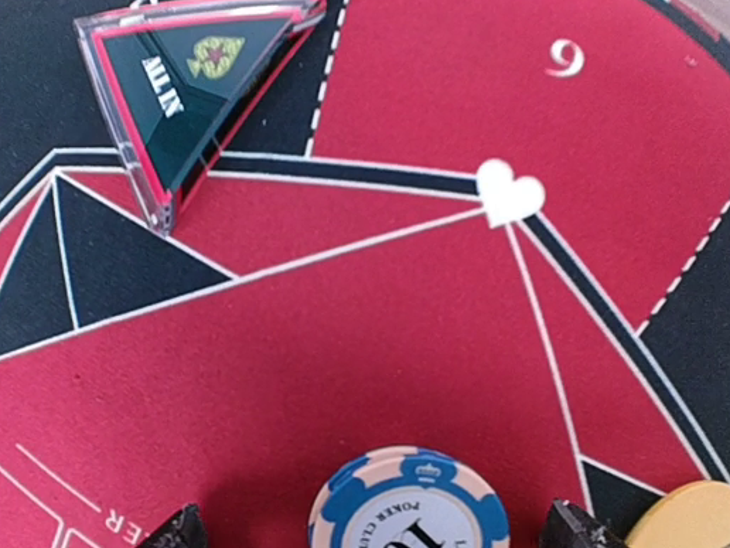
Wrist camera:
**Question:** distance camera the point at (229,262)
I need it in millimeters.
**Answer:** ~102 millimeters.

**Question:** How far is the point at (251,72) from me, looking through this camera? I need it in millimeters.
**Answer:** ~102 millimeters.

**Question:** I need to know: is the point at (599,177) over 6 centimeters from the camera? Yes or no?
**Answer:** Yes.

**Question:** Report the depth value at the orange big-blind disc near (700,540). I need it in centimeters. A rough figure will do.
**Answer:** ~9 centimeters.

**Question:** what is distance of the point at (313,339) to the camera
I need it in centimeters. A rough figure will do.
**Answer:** ~10 centimeters.

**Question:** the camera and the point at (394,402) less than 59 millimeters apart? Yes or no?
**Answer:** No.

